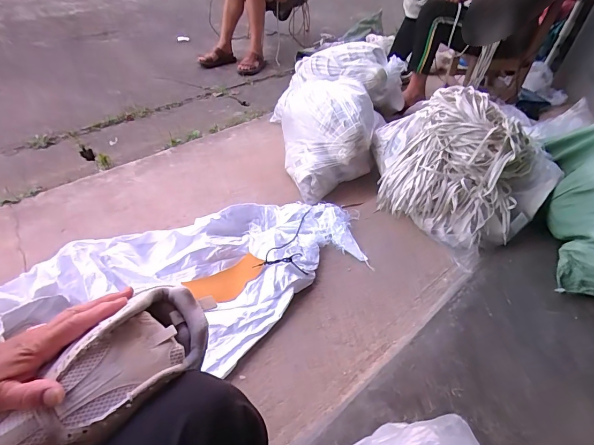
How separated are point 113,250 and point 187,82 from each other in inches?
58.50

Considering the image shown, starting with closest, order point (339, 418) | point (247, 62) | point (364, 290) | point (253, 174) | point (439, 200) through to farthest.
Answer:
1. point (339, 418)
2. point (364, 290)
3. point (439, 200)
4. point (253, 174)
5. point (247, 62)

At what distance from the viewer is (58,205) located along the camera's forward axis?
122.2cm

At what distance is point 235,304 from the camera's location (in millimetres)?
894

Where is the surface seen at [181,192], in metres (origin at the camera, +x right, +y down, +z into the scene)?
(-0.423, -0.111, 1.330)

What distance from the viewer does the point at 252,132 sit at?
65.94 inches

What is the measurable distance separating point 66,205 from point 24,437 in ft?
3.618

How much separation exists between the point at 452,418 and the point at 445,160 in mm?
740

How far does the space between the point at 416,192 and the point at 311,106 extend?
519 mm

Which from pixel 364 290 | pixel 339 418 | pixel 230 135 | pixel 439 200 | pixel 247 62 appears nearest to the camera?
pixel 339 418

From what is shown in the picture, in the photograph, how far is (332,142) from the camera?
3.989 ft

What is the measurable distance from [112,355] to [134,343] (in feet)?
0.067

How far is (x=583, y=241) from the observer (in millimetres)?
914

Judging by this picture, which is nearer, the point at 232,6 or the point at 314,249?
the point at 314,249

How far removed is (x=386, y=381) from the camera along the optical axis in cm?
77.2

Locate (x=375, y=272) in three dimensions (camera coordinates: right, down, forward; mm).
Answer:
(219, 140, 1008)

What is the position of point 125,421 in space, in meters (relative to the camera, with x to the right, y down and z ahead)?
(-0.154, 0.178, 0.323)

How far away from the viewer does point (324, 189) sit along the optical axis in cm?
124.5

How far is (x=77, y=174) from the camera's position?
1360mm

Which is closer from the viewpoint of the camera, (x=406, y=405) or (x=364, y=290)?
(x=406, y=405)

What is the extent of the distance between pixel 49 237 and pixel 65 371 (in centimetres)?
97.8

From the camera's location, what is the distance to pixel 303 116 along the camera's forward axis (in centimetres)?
138.0

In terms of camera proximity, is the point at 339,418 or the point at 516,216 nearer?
the point at 339,418
